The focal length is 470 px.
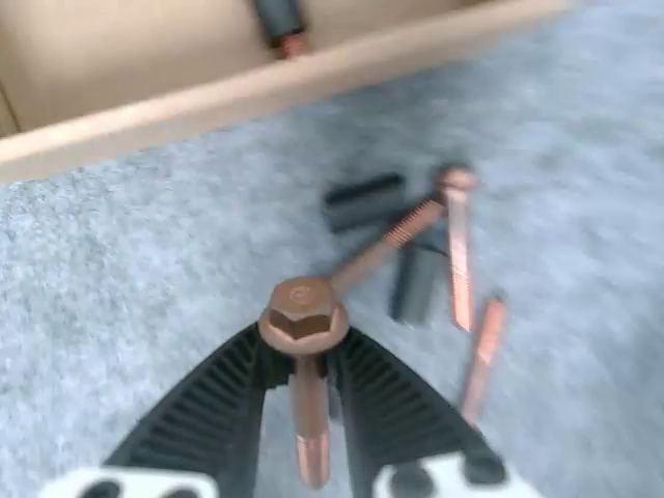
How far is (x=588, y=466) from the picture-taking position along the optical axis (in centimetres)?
24.8

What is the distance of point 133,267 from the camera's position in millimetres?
202

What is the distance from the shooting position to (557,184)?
0.704ft

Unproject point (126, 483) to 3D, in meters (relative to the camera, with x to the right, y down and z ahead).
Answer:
(-0.031, 0.036, 0.072)

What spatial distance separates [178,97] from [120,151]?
65mm

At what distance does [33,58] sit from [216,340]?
0.441ft

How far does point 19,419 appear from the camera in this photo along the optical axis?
0.210 metres

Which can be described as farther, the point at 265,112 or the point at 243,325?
the point at 243,325

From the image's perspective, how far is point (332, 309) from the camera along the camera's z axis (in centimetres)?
11.7

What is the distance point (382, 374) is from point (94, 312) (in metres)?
0.150

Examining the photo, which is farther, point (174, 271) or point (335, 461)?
point (335, 461)

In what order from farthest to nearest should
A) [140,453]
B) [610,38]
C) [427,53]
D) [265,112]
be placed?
[610,38] > [265,112] > [427,53] > [140,453]

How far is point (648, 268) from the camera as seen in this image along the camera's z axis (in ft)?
0.750

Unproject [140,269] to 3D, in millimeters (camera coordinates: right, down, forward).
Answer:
(-82, 9, 203)

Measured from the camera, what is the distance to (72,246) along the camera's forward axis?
0.198 m

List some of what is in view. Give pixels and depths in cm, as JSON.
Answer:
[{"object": "copper bolt", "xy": [304, 317], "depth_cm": 11.4}, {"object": "box wall", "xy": [206, 109], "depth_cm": 13.2}]

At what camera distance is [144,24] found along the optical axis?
0.181m

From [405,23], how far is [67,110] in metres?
0.139
